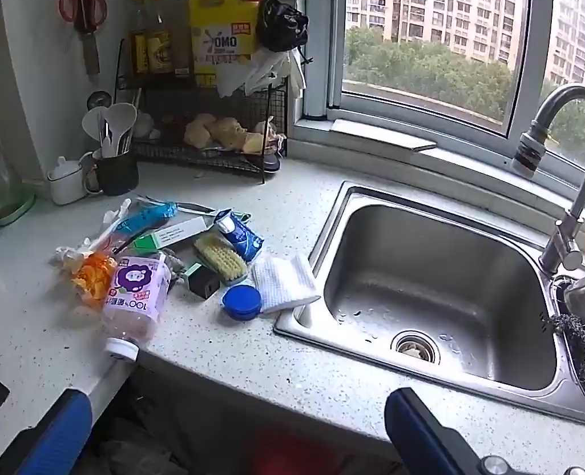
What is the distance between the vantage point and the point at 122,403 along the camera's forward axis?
60.6cm

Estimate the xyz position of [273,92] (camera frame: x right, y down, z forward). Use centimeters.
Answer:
(-3.1, -31.0, 70.2)

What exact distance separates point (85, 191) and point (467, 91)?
87.1cm

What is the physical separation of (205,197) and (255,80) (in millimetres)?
237

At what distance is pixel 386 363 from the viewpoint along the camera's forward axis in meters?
0.367

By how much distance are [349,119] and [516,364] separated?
627 millimetres

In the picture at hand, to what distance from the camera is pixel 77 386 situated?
30.6 cm

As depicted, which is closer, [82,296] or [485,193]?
[82,296]

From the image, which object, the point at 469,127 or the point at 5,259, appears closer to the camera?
the point at 5,259

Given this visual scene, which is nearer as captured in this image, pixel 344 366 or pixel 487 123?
pixel 344 366

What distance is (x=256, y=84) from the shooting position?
590mm

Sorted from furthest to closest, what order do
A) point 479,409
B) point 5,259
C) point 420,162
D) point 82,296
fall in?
point 420,162
point 5,259
point 82,296
point 479,409

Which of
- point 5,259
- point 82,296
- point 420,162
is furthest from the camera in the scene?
point 420,162

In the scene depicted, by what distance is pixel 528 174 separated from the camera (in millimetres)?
410

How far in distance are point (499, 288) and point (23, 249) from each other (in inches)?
36.61

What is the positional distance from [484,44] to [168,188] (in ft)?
2.541

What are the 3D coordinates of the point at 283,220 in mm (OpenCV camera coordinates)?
(-15, -29, 587)

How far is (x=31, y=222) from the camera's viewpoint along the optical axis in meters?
0.552

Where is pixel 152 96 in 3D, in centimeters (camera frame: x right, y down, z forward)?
(-32.2, -35.3, 75.2)

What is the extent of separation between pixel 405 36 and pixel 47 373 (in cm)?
90.5

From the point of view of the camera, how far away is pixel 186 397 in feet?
1.395

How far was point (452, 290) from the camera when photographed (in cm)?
71.1

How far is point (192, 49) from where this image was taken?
2.073ft
